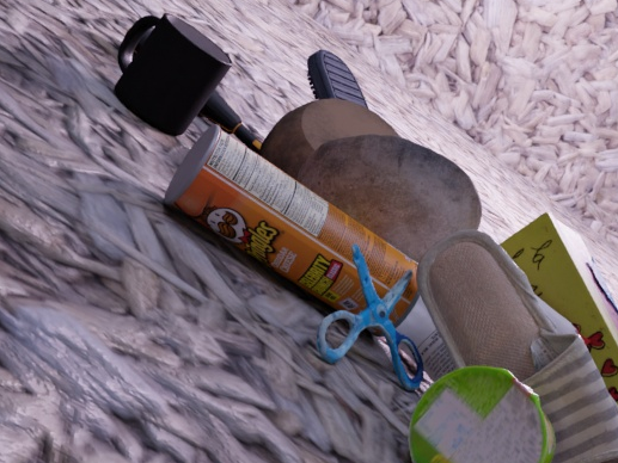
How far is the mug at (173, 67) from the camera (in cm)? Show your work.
Opposite edges: (195, 27), (135, 115)
True size ≈ 10.3 cm
Size in pixels = √((195 - 135)² + (115 - 27)²) = 107 px
Focal length ≈ 1100 px
Depth = focal length × true size / size in pixels = 1100 × 10.3 / 107 = 105.9 cm
